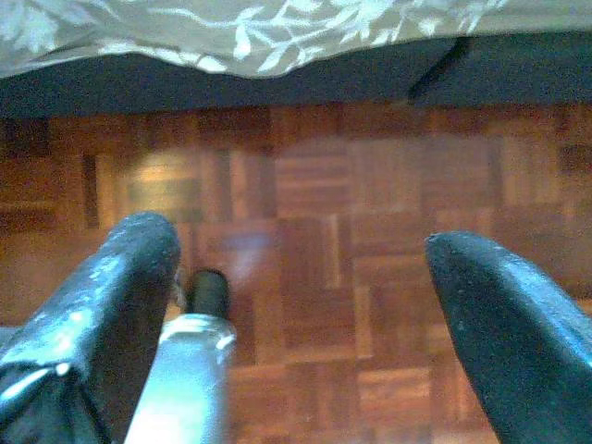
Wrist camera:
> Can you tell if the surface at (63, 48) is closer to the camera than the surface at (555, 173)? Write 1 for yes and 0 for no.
1
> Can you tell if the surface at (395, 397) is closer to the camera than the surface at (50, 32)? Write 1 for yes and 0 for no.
0
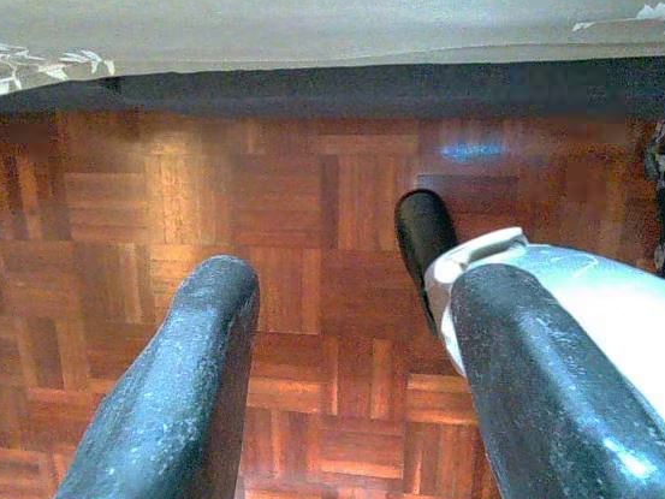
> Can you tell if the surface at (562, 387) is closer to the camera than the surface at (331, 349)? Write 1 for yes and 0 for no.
1
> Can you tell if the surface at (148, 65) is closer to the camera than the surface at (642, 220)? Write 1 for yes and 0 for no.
1
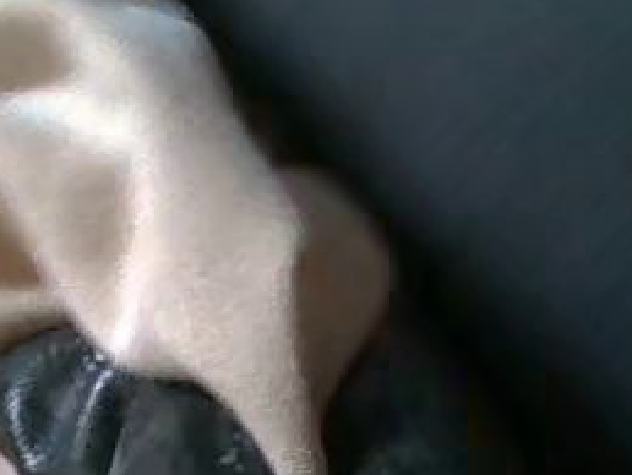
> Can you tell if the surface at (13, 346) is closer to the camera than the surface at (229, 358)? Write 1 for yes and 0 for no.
0
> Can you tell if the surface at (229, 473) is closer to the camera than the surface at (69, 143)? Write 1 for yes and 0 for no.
1
